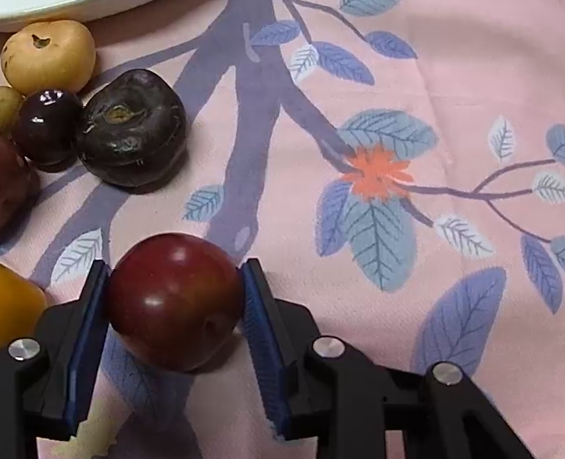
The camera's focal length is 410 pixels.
**For pixel column 95, row 103 and the plum @ column 173, row 298, which is farther from the camera?
A: the plum @ column 173, row 298 B: pixel column 95, row 103**
B: pixel column 95, row 103

**Quick one: depth of pixel column 318, row 91?
A: 12.0cm B: 17.3cm**
B: 17.3cm

**Distance of the plum @ column 173, row 298 relative to pixel column 217, row 272?**
1.5cm

**Depth to pixel column 18, row 156, please.
A: 23.4cm B: 12.5cm**
B: 12.5cm

**Of pixel column 123, row 243 and pixel column 217, row 272, which sits deeper in the scene?
A: pixel column 123, row 243 B: pixel column 217, row 272**
A: pixel column 123, row 243

**Q: distance between pixel column 318, row 91 and pixel column 171, row 377?
A: 7.5cm B: 13.0cm**
B: 13.0cm

**I want the one farther from the camera, pixel column 353, row 211 or pixel column 171, row 377.
A: pixel column 353, row 211 B: pixel column 171, row 377**
A: pixel column 353, row 211

